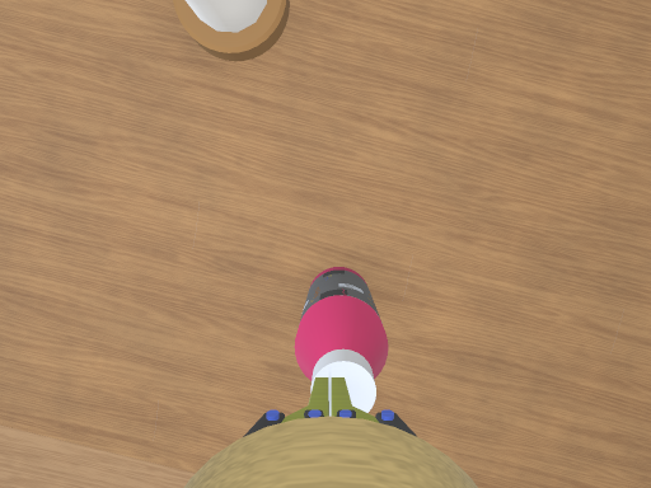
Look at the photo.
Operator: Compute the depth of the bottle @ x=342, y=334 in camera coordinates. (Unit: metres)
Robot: 0.186
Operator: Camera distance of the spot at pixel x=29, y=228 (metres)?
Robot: 0.322
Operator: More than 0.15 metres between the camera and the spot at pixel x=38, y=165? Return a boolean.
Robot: true
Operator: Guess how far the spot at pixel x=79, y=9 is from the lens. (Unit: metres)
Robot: 0.298
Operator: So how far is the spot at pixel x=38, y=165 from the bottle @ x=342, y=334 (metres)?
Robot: 0.314
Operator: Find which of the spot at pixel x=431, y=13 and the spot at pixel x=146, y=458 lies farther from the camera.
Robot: spot at pixel x=146, y=458
